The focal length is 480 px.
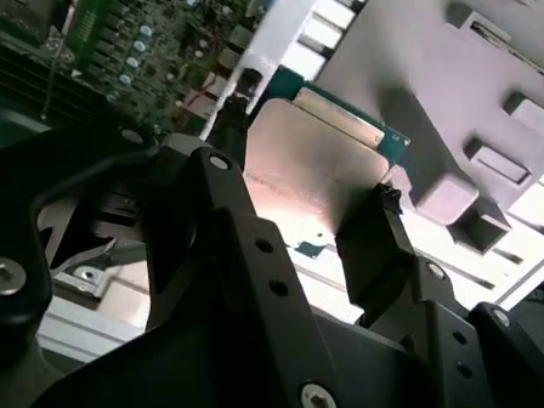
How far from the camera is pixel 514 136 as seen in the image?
1.321ft

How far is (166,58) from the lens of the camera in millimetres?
357

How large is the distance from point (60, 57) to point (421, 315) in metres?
0.345

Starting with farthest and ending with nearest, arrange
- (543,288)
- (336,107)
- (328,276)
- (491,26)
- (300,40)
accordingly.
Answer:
1. (543,288)
2. (328,276)
3. (300,40)
4. (491,26)
5. (336,107)

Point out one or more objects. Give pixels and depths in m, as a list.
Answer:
- cpu (311, 162): 0.141 m

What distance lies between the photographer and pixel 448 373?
0.081m

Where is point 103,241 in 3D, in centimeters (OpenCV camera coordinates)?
(-3.6, 0.8, 10.3)

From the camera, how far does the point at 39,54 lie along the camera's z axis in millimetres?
353

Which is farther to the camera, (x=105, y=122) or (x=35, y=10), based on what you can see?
(x=35, y=10)

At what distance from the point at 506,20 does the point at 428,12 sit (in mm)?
59

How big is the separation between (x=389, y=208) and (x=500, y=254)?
0.400 meters

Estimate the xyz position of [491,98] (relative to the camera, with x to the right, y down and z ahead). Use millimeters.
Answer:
(176, -84, 386)

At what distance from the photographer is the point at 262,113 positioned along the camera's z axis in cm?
13.3

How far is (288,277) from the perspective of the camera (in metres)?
0.082

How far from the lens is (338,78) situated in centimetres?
37.9

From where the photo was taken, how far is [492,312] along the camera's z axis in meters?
0.111

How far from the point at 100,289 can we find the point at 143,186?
0.664 ft
